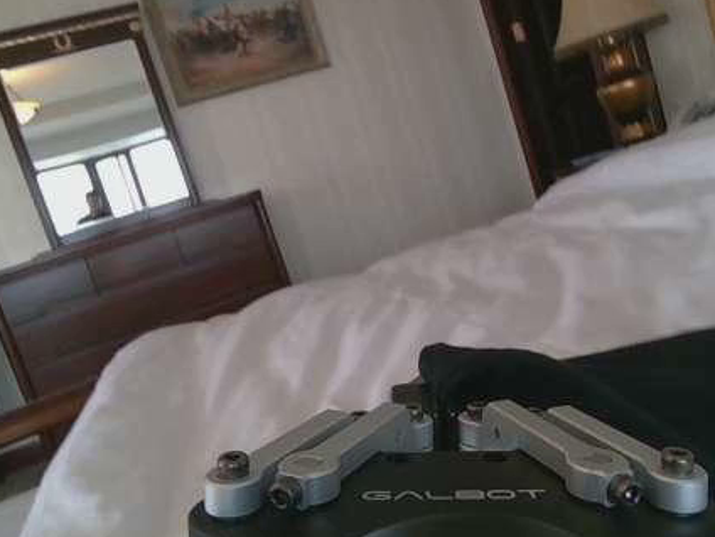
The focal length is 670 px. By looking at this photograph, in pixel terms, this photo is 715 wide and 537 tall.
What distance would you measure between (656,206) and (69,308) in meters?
2.40

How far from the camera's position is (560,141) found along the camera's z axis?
360.7cm

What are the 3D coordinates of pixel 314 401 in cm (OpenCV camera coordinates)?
(-4.3, 13.6, 69.7)

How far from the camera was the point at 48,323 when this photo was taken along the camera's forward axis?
2741 millimetres

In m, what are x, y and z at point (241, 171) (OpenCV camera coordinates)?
(-0.579, -0.491, 3.380)

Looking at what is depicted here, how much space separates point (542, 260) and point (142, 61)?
2.76m

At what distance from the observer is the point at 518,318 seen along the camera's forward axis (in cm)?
71.8

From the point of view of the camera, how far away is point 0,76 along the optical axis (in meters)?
3.02

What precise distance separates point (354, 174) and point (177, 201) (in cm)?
91.3

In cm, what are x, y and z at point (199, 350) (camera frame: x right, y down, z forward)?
(-25.5, 13.2, 110.6)

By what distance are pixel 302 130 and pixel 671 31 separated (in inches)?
71.16

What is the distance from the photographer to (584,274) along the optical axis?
0.81 metres

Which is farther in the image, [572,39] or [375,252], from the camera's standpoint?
[375,252]

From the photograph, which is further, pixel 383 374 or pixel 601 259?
pixel 601 259

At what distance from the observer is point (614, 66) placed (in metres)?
2.44

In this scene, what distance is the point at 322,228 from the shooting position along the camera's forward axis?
3.51m

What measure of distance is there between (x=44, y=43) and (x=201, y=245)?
120.5 cm

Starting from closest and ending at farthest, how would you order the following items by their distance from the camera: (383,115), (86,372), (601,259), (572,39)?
(601,259)
(572,39)
(86,372)
(383,115)

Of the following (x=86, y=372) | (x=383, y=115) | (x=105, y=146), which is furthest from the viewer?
(x=383, y=115)

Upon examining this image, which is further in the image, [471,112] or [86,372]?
[471,112]

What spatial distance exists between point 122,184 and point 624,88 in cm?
227.2

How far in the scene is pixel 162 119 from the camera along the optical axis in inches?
126.89

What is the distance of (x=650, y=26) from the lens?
2.38 metres
